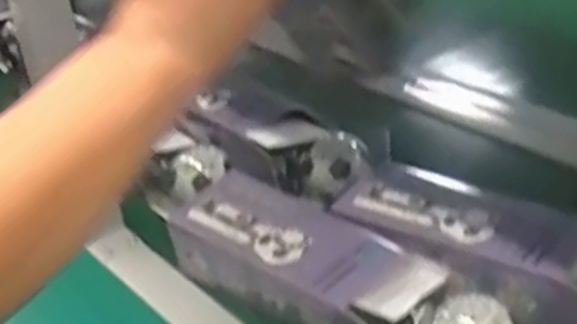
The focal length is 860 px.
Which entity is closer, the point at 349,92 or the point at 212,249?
the point at 212,249

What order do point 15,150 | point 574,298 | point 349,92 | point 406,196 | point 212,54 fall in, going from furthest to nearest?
point 349,92, point 406,196, point 574,298, point 212,54, point 15,150

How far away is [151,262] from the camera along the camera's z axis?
2.451 ft

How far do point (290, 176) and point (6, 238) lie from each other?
40.7cm

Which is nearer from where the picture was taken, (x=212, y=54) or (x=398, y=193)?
(x=212, y=54)

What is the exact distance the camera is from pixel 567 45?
124.5 cm

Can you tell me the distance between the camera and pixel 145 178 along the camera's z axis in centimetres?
82.9

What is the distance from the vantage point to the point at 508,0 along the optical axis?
3.913 ft

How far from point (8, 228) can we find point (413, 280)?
288mm

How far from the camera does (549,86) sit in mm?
1276

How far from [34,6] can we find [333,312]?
15.37 inches

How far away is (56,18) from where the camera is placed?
2.606 feet

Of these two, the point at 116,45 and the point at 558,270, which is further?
the point at 558,270

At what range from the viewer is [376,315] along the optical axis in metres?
0.572

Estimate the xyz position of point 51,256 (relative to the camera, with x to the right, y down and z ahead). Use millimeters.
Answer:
(-129, 51, 465)

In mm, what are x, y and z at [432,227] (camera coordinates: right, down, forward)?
(109, 49, 648)

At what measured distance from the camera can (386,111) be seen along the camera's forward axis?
1.089 metres

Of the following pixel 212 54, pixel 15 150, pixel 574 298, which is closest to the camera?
pixel 15 150

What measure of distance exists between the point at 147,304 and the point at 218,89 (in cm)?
29.8

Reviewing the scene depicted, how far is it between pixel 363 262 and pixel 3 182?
0.895 feet

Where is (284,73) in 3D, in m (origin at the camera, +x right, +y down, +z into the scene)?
(-0.004, -0.098, 0.949)

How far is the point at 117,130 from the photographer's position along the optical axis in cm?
47.4

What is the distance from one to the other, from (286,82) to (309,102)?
4.9 cm
